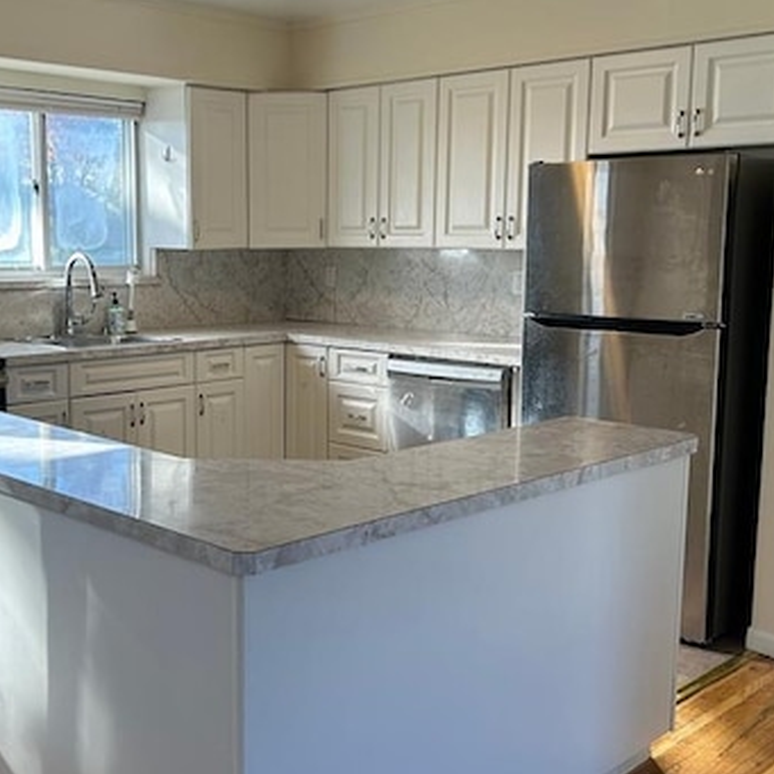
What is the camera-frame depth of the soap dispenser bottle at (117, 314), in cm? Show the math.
Edge pixels: (116, 291), (116, 342)
Actual span across the line of sight ~ 22.6 cm
Span in pixels = 342 - 291 = 51 px
Focal length ~ 1060 px
Depth = focal length * actual span / span in pixels = 1060 * 22.6 / 51 = 469.7 cm
